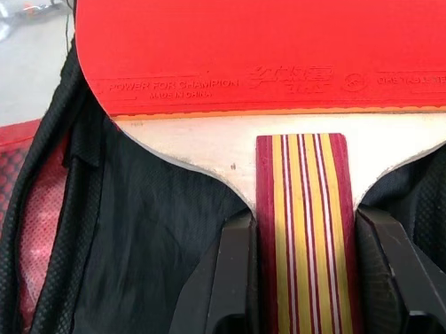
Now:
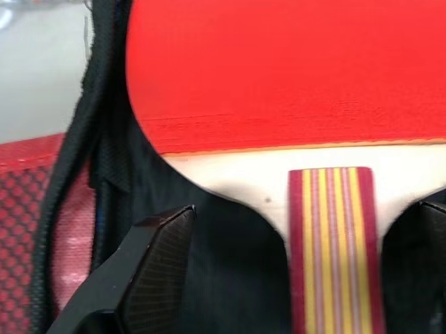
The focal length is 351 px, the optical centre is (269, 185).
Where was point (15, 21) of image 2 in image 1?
[12, 34]
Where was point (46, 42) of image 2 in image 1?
[37, 47]
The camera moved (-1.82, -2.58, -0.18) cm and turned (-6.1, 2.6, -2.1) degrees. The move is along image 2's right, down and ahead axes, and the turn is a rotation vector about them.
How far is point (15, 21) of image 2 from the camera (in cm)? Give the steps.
In image 1: (12, 34)
Lens distortion: too large to triangulate
Depth by eye ≈ 17.6 cm
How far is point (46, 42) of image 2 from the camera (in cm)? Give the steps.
In image 1: (37, 47)
Lens distortion: too large to triangulate
Depth by eye ≈ 16.9 cm
